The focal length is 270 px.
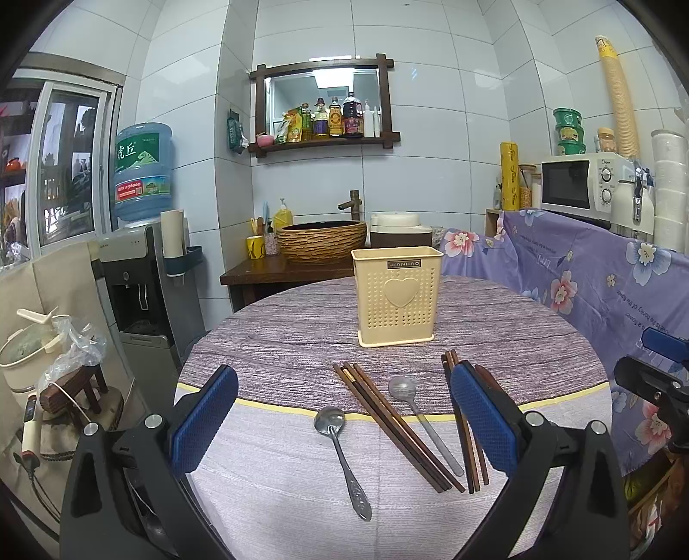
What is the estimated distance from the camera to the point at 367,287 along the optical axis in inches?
16.00

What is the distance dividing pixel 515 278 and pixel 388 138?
887 mm

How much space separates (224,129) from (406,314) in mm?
1087

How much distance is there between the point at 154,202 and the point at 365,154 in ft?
3.34

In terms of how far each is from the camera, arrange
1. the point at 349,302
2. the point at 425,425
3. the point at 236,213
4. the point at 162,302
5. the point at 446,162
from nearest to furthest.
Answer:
the point at 425,425, the point at 349,302, the point at 162,302, the point at 236,213, the point at 446,162

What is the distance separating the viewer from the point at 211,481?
0.625ft

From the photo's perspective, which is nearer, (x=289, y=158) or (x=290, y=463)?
(x=290, y=463)

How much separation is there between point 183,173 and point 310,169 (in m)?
0.65

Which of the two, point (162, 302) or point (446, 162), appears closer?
point (162, 302)

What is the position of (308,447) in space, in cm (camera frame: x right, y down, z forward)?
(-3.9, 17.1, 24.7)

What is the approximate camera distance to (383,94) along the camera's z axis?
42.92 inches

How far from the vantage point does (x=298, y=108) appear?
1.08m

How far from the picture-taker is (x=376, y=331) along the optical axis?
436 mm

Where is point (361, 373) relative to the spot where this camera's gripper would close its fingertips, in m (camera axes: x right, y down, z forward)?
(0.024, 0.086, 0.235)

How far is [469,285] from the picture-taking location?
0.68 metres

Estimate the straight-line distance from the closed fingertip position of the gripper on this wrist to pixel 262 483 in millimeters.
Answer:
188

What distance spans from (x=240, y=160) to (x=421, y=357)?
1.20 m

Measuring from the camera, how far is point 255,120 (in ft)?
3.77

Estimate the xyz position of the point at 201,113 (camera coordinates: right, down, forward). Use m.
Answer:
(-0.601, -0.734, 0.803)

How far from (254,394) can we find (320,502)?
0.19m

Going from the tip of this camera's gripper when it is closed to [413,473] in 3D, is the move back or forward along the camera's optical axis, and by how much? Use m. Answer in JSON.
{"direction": "forward", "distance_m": 0.075}

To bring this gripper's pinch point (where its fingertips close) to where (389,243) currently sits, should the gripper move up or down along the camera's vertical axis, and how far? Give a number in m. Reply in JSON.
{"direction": "up", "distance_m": 0.193}

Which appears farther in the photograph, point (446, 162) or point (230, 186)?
point (446, 162)

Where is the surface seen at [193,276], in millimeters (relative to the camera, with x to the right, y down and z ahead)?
(-662, -54, 1021)

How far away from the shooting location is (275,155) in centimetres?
124.2

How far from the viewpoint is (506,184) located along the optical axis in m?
1.06

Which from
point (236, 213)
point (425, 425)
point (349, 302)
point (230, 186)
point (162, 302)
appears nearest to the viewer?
point (425, 425)
